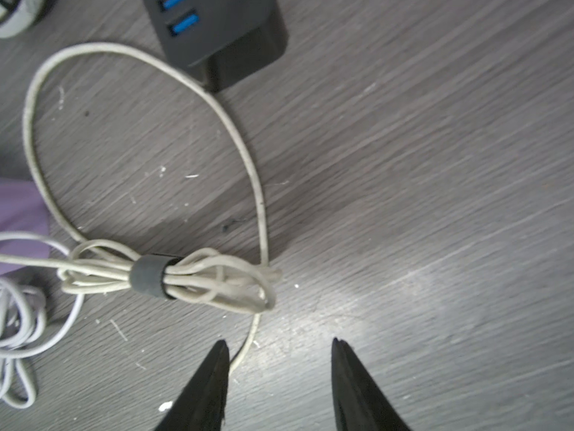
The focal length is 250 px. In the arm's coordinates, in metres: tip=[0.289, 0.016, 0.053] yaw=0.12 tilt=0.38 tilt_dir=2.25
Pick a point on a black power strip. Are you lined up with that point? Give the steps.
Black power strip: at (219, 25)
Spot straight below the gripper: (302, 297)
Offset right in the picture ≈ -0.029 m
Offset up in the picture ≈ 0.114 m
Picture right, in the arm's axes = (cos(yaw), sin(yaw)) = (cos(0.12), sin(0.12)) = (0.993, 0.120)
Picture up, in the arm's axes = (-sin(yaw), cos(yaw)) = (-0.120, 0.993)
Move = offset right × picture right + offset up × picture up = -0.029 × (0.993, 0.120) + 0.114 × (-0.120, 0.993) = (-0.042, 0.110) m
New position = tip + move = (0.289, 0.016) + (-0.042, 0.110) = (0.247, 0.126) m
Distance to move = √((-0.042)² + 0.110²) = 0.118 m
Lined up (within 0.02 m)? 0.118 ≥ 0.02, so no
